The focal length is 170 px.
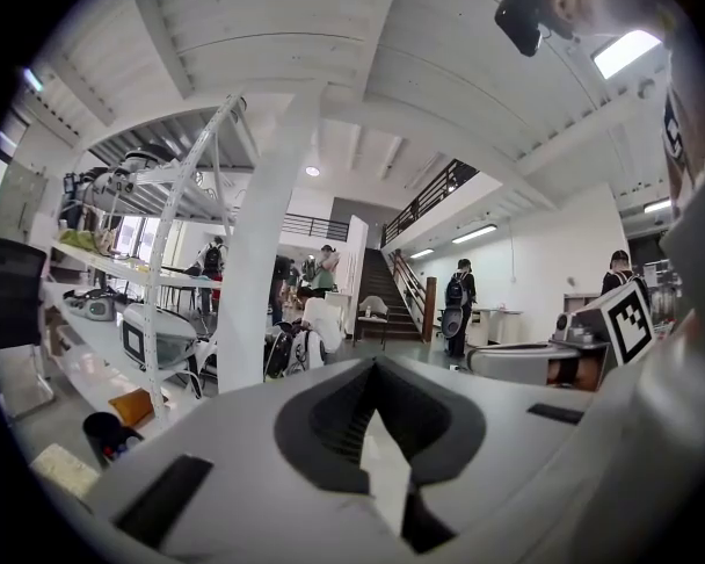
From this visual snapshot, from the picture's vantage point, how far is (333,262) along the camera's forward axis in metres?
3.025

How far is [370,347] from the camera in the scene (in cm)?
237.4

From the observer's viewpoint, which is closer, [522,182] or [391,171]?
[522,182]

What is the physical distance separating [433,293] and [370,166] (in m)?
5.023

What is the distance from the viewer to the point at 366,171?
18.719 ft

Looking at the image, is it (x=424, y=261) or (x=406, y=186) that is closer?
(x=424, y=261)

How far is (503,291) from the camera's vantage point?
2478 millimetres

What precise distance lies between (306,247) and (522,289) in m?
5.785

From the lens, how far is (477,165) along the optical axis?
1304 mm

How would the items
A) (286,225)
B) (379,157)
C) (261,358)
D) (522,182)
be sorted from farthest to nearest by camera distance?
(286,225) → (379,157) → (522,182) → (261,358)

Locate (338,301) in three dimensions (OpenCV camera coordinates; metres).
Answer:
(-0.229, 0.303, 2.758)

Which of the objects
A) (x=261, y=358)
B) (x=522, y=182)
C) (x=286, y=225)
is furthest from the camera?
(x=286, y=225)

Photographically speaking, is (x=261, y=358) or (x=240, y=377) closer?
(x=240, y=377)

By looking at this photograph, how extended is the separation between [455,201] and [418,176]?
373.3 centimetres

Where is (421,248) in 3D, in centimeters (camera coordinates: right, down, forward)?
(192.0, -92.1, 458.0)

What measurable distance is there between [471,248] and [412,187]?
13.311 ft

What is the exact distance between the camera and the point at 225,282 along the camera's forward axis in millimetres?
822

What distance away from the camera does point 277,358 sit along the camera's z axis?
3.659 ft

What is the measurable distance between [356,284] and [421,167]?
498.7 cm

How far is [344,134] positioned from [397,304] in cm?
492.8

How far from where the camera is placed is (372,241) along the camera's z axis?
6389mm

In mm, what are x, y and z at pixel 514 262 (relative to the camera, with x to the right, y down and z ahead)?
(2768, -301, 2282)

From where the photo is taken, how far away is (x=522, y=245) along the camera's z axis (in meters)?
2.114
